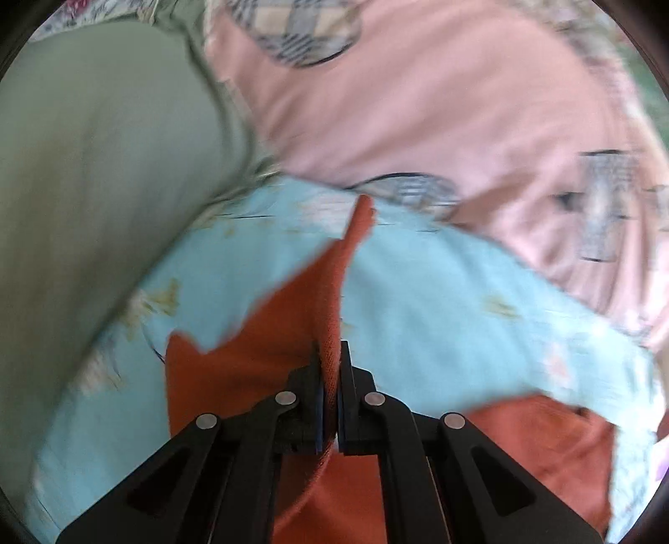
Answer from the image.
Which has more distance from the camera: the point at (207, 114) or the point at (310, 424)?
point at (207, 114)
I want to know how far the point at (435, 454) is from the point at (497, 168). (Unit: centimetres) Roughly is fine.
32
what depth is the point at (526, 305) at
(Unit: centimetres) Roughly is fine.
30
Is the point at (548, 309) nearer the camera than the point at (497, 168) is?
no
